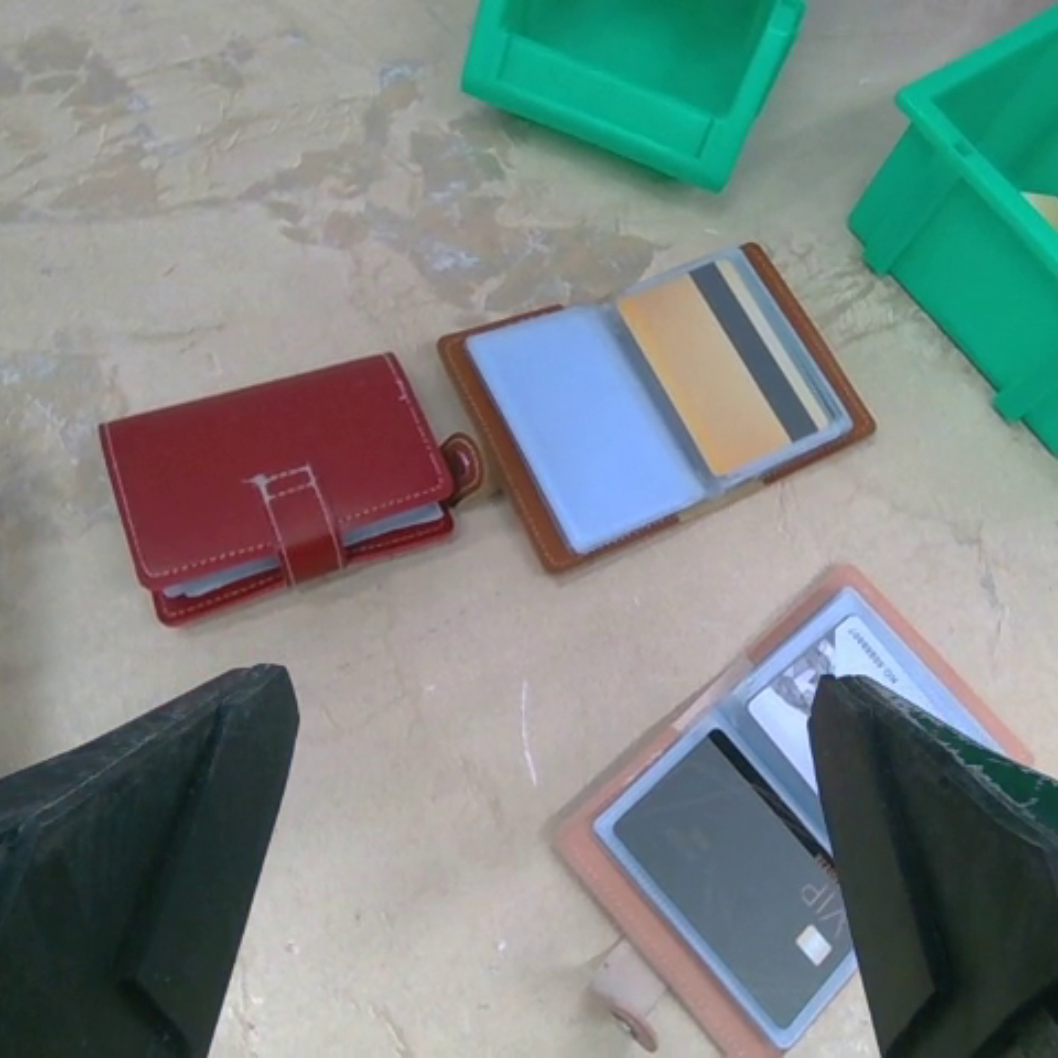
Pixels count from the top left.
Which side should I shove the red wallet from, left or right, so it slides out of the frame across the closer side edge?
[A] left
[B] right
B
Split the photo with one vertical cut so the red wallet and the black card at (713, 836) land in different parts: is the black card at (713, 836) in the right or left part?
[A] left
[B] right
B
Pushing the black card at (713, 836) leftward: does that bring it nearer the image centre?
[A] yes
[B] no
A
